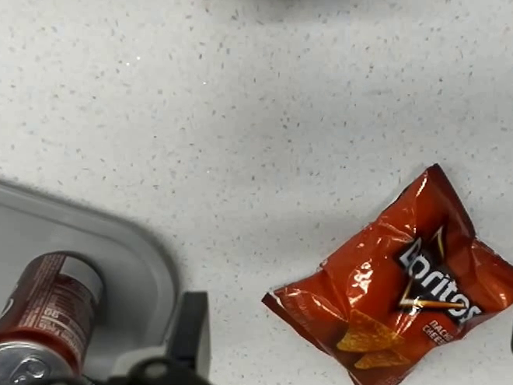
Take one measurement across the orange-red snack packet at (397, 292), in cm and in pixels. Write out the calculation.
True span ≈ 13.5 cm
Edge pixels: (322, 351), (475, 232)
Apparent span = √((475 - 322)² + (351 - 232)²) = 194 px
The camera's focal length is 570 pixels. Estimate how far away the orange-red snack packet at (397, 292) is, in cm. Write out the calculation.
Depth = focal length · true span / apparent span = 570 · 13.5 / 194 = 39.7 cm
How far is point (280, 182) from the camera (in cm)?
38.0
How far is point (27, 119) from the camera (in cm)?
35.3
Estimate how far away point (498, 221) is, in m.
0.403
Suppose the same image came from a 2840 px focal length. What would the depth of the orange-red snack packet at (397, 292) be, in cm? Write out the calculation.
Depth = focal length · true span / apparent span = 2840 · 13.5 / 194 = 197.6 cm
